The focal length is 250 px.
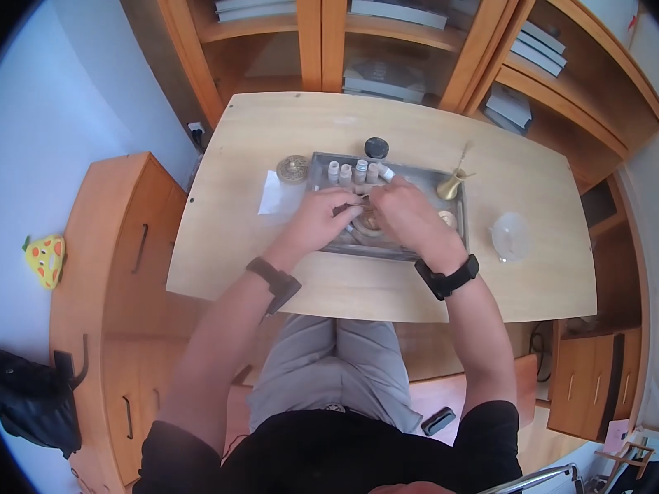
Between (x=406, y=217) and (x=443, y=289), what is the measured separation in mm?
110

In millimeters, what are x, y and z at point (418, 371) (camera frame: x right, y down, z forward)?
(414, 585, 1036)

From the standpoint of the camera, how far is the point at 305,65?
1.695 feet

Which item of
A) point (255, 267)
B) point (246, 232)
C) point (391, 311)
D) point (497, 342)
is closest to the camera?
point (497, 342)

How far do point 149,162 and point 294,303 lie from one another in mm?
691

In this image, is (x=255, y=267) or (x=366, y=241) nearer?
(x=255, y=267)

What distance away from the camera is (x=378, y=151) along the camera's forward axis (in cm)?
46.3

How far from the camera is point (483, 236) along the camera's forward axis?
467 mm

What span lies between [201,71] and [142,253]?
59.4 cm

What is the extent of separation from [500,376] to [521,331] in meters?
1.173

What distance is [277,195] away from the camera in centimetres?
47.4

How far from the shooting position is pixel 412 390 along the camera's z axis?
0.614m

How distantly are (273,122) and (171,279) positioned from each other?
411 mm

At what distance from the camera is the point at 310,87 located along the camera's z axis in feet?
1.914

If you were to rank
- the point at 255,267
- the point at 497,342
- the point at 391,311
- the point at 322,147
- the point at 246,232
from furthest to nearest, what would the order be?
the point at 322,147 > the point at 246,232 > the point at 391,311 > the point at 255,267 > the point at 497,342

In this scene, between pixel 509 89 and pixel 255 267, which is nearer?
pixel 255 267

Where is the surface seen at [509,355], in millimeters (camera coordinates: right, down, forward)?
(243, 148, 257)

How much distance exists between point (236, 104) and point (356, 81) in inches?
14.86

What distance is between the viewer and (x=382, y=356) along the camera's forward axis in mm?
545

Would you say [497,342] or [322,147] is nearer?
[497,342]

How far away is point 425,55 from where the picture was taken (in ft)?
2.129

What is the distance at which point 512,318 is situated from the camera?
382 millimetres

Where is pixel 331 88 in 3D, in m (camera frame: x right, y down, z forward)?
(0.001, -0.421, 0.580)
